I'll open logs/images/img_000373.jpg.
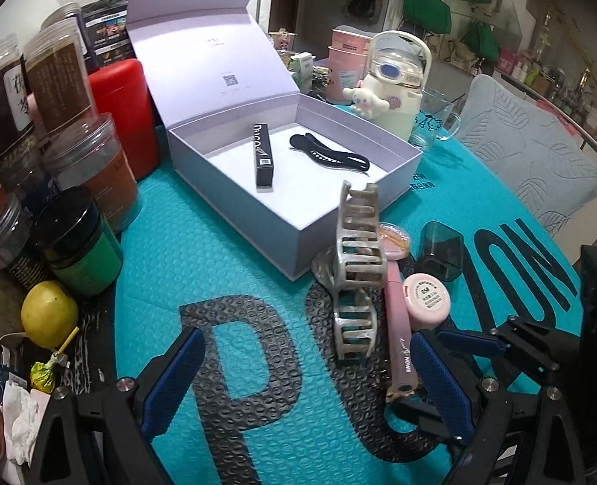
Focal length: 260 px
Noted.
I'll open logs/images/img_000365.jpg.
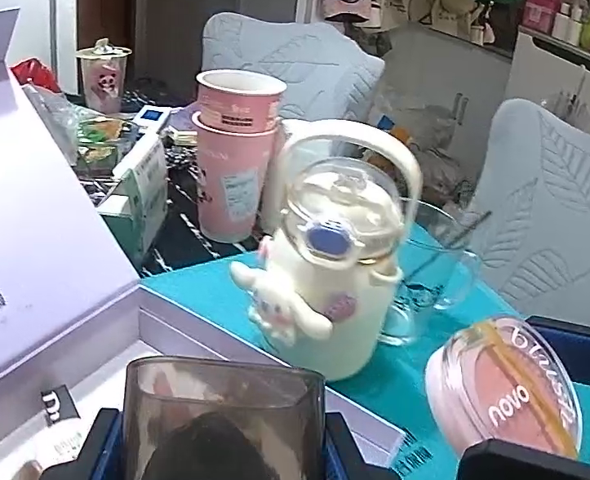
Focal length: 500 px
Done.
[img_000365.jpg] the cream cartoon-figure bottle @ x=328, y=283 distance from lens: 32 centimetres
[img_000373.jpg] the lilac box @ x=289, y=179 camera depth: 30 centimetres
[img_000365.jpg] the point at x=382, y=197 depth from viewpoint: 33 centimetres
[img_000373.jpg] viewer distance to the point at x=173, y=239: 23 centimetres
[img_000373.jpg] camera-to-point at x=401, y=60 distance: 29 centimetres
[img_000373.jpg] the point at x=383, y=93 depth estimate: 31 centimetres
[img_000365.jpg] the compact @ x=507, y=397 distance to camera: 12 centimetres
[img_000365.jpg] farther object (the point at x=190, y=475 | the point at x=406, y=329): The point at x=406, y=329
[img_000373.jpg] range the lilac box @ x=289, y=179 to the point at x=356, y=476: 30 centimetres
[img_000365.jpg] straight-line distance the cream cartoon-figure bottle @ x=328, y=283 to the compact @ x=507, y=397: 21 centimetres
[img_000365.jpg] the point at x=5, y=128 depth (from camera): 33 centimetres
